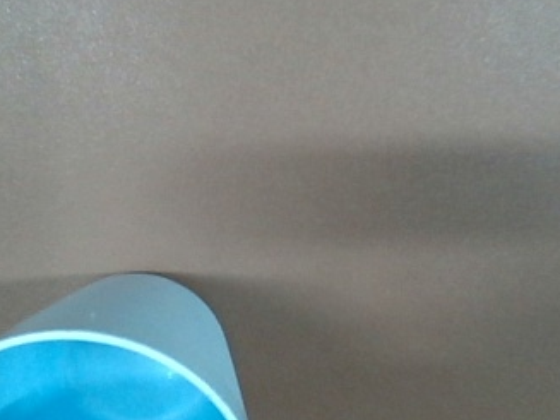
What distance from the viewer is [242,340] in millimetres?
215

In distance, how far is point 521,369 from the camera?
0.736 ft

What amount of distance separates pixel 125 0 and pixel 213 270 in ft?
0.276

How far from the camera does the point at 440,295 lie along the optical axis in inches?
8.56

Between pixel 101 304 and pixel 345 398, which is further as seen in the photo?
pixel 345 398

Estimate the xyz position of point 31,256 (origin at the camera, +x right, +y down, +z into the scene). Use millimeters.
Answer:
(-77, 14, 205)

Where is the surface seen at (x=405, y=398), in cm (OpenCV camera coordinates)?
(4.3, 6.4, 22.3)

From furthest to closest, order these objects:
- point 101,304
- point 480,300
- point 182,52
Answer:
point 480,300, point 182,52, point 101,304

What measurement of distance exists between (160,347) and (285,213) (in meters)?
0.084

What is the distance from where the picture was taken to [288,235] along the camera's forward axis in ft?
0.689

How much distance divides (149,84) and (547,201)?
0.130m

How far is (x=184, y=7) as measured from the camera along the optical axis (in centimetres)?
19.6

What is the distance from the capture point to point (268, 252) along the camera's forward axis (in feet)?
0.690

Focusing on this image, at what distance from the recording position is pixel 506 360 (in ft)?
0.733

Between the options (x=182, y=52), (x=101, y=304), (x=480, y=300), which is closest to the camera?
(x=101, y=304)

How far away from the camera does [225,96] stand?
7.92 inches

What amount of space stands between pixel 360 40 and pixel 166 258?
3.50 inches

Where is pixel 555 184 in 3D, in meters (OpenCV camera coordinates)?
(0.089, -0.008, 0.214)

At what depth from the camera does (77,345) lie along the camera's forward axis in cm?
21.0

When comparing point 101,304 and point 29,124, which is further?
point 29,124

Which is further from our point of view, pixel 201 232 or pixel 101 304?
pixel 201 232

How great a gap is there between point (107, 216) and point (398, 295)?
0.096 meters

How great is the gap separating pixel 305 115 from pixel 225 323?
0.231 ft
